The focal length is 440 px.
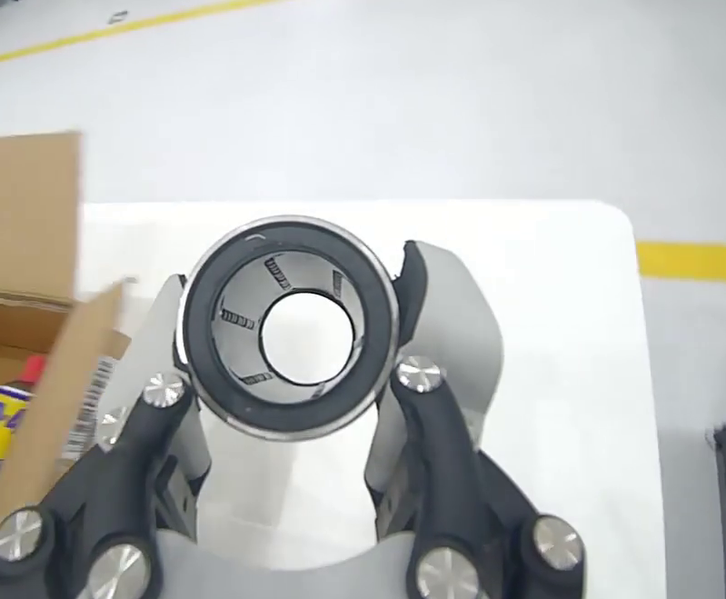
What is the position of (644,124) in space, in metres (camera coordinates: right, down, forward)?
(0.794, -0.492, 1.269)

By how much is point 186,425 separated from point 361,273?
0.175 ft

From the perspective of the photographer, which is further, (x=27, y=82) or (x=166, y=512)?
(x=27, y=82)

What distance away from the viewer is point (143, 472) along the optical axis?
0.072 metres

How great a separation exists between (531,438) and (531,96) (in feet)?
4.472

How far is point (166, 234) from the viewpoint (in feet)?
1.655

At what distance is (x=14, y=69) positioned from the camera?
2.342 meters

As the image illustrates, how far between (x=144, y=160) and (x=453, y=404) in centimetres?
189.3

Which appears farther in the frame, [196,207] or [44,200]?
[196,207]

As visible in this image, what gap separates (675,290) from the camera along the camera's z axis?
3.326 ft

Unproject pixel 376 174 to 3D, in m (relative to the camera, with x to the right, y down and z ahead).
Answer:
(0.032, -0.392, 1.366)

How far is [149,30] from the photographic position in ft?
7.139

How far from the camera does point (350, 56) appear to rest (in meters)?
1.680

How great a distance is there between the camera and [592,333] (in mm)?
369

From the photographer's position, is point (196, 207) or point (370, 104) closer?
point (196, 207)

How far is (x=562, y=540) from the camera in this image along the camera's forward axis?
0.251 feet

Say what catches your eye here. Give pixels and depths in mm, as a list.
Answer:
- metal sleeve [217, 358]: 101 mm

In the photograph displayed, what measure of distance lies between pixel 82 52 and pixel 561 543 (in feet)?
10.241
